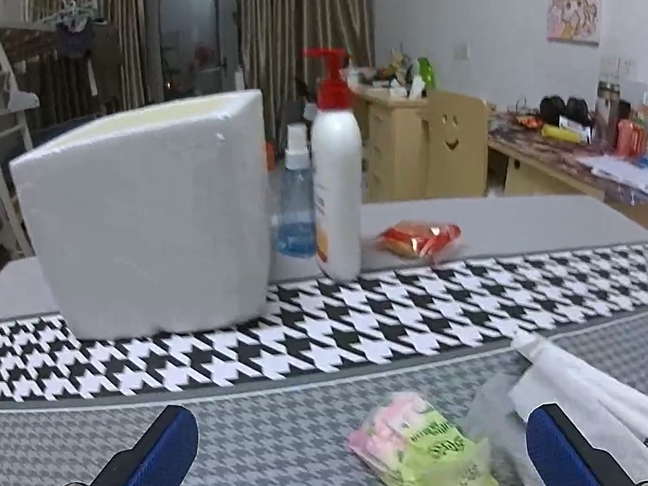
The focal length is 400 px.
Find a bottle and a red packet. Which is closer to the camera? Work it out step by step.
Bottle: at (335, 171), depth: about 30.1 cm
Red packet: at (420, 237), depth: about 38.3 cm
Compare the depths: 30.1 < 38.3
Closer: bottle
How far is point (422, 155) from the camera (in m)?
1.45
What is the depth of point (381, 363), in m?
0.27
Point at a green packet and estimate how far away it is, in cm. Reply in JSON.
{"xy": [433, 466], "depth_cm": 16.6}
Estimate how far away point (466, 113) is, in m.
1.02
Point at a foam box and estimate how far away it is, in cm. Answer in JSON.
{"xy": [144, 216], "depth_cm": 23.1}
